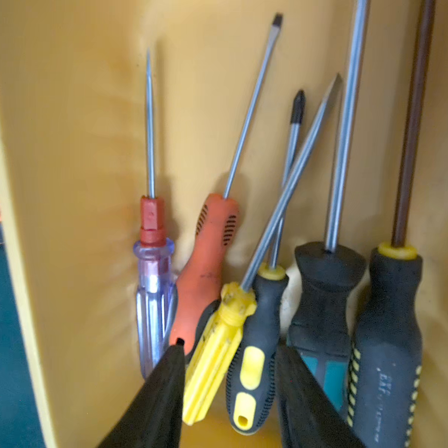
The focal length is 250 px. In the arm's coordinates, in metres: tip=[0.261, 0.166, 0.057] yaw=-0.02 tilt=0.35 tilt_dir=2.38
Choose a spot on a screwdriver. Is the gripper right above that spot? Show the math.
Screwdriver: pixel (258, 347)
Spot straight below the gripper: (242, 326)
Error right in the image ≈ 0.007 m
Error up in the image ≈ -0.010 m
Image right, in the arm's axes = (cos(yaw), sin(yaw)) = (cos(-0.02), sin(-0.02)) = (1.000, -0.020)
Image up, in the arm's axes = (-sin(yaw), cos(yaw)) = (0.020, 1.000)
Move = error right × image right + error up × image up = 0.007 × (1.000, -0.020) + (-0.010) × (0.020, 1.000) = (0.007, -0.010) m
Goal = tip + move = (0.261, 0.166) + (0.007, -0.010) = (0.268, 0.156) m
Length of the move = √(0.007² + (-0.010)²) = 0.012 m
Lined up (within 0.02 m)? 0.012 < 0.02, so yes
